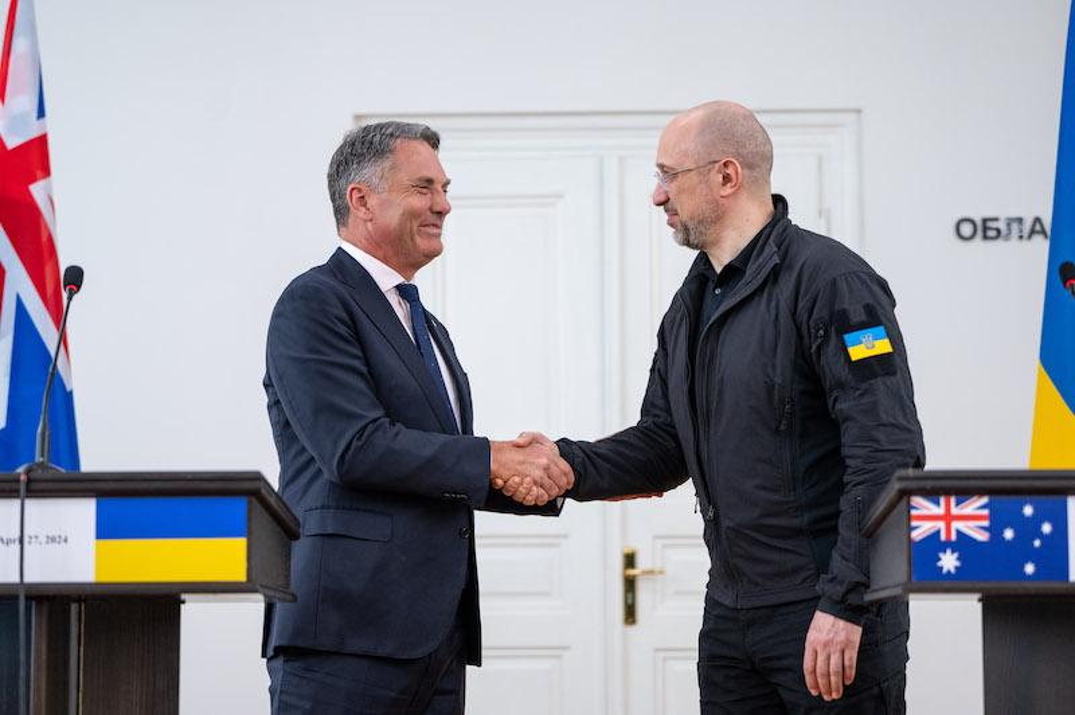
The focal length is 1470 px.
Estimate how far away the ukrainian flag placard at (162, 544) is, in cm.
209.8
